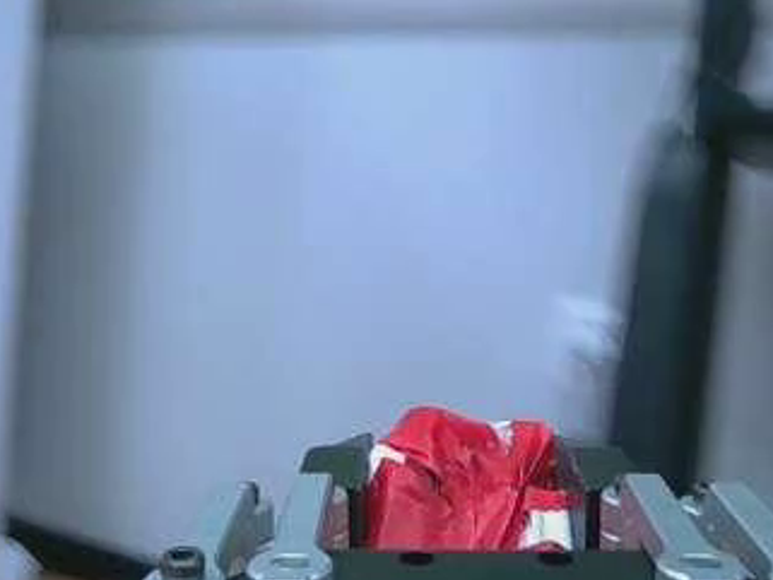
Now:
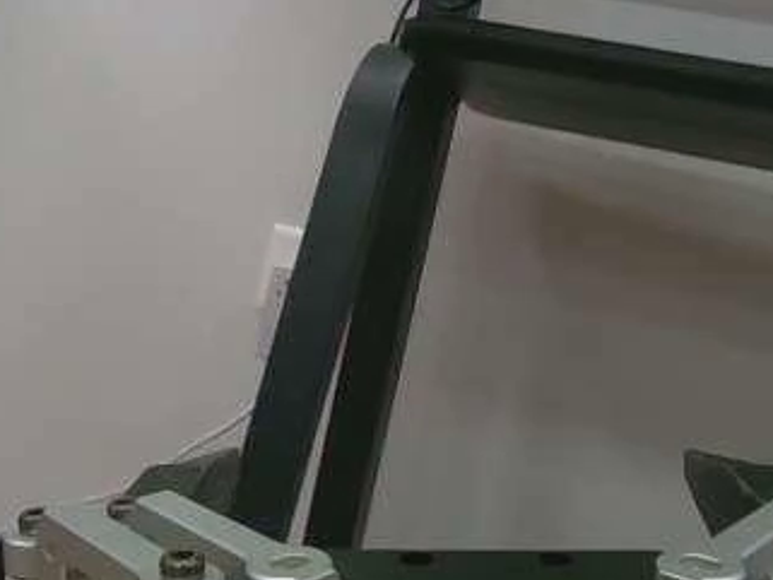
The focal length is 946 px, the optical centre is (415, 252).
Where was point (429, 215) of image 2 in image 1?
[726, 282]
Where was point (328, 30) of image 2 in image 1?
[594, 108]
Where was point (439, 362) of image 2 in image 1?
[747, 422]
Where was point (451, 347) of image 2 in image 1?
[758, 407]
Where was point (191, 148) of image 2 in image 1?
[476, 236]
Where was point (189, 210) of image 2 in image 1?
[480, 295]
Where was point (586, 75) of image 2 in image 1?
out of view
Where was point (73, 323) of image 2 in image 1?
[385, 409]
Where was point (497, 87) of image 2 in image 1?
out of view
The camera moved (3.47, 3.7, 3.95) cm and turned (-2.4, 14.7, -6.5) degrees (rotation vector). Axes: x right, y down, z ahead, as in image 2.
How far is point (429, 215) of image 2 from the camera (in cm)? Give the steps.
In image 1: (726, 282)
Lens distortion: small
With the camera's turn undone = (726, 282) rotated by (2.4, -14.7, 6.5) degrees = (470, 262)
Disparity in y = 262 - 215 = 47 px
Pixels from centre = 262 - 252 = 10 px
Depth = (focal length * move down - pixels from centre * move ahead) / disparity = (946 * 3.7 - 10 * 3.95) / 47 = (3500.2 - 39.5) / 47 = 3460.7 / 47 = 73.6 cm
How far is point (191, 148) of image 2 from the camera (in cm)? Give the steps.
In image 1: (476, 236)
Lens distortion: small
With the camera's turn undone = (476, 236) rotated by (2.4, -14.7, 6.5) degrees = (235, 189)
Disparity in x = 235 - 191 = 44 px
Pixels from centre = 235 - 415 = -180 px
Depth = (focal length * move right - pixels from centre * move ahead) / disparity = (946 * 3.47 - (-180) * 3.95) / 44 = (3282.62 - (-711)) / 44 = 3993.62 / 44 = 90.8 cm
